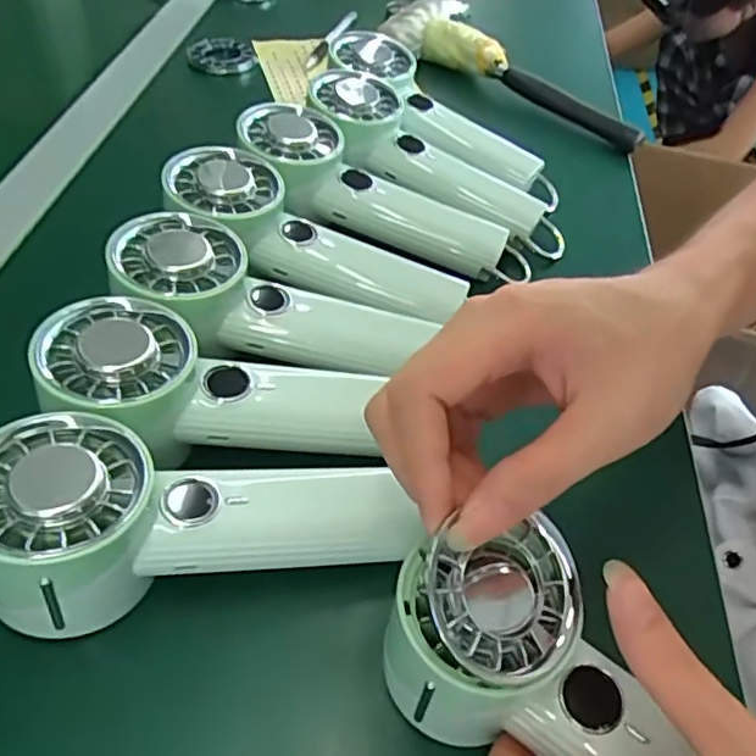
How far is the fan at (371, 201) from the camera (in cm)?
43.7
